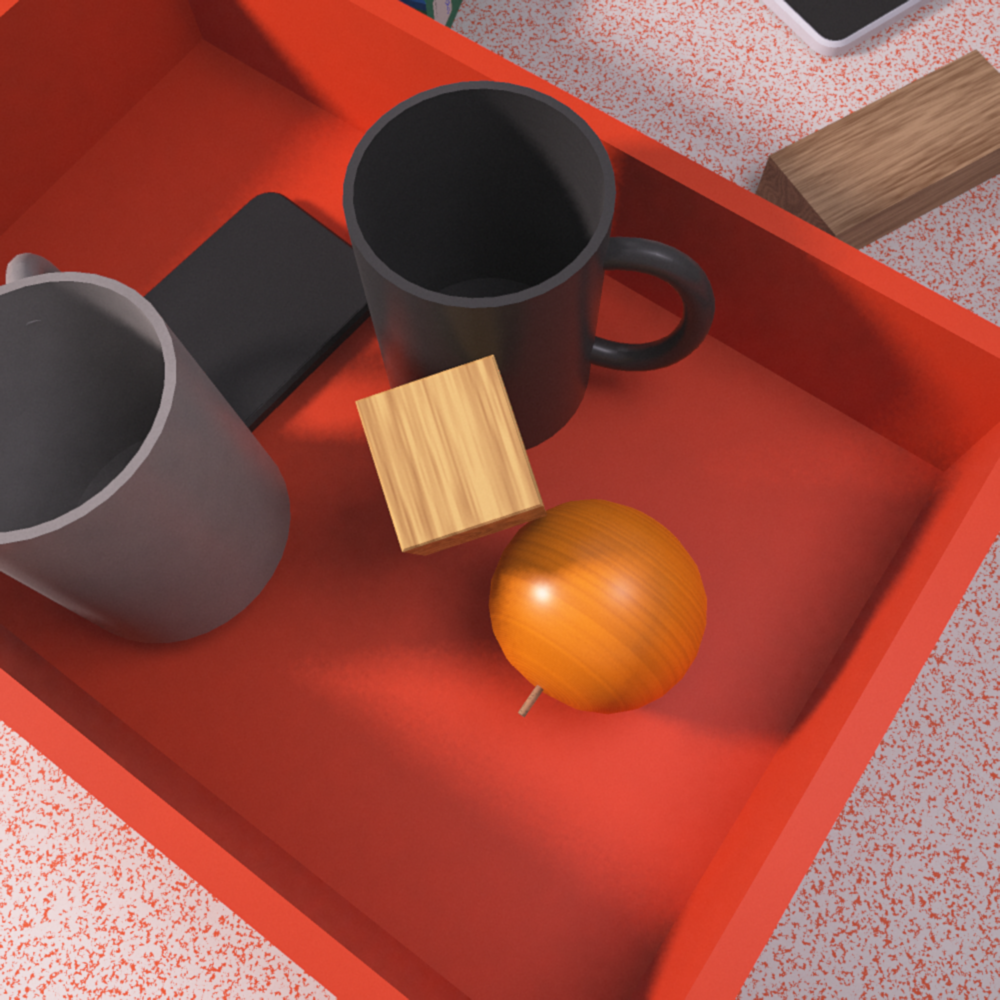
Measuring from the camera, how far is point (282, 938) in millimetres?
243

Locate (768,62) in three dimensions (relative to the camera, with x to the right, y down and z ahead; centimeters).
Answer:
(11.7, -19.1, 42.9)

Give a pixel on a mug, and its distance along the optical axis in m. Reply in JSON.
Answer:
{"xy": [85, 428], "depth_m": 0.333}

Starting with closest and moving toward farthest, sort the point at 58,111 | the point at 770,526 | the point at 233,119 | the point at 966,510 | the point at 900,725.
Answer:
the point at 966,510 → the point at 900,725 → the point at 770,526 → the point at 58,111 → the point at 233,119

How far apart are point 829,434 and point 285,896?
0.805ft

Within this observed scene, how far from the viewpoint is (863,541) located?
350mm

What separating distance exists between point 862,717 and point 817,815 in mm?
29

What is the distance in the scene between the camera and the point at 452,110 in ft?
0.977

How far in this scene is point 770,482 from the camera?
35.9cm

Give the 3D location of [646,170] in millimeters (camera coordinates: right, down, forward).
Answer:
(48, -108, 323)

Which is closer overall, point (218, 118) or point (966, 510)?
point (966, 510)

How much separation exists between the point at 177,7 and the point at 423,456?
0.272 m

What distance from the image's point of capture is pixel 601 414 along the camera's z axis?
0.369 m

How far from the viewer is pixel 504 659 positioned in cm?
33.8

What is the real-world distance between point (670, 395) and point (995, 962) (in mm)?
215

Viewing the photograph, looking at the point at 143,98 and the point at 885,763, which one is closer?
the point at 885,763

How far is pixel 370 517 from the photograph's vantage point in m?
0.357

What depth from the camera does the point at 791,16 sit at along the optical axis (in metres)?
0.429
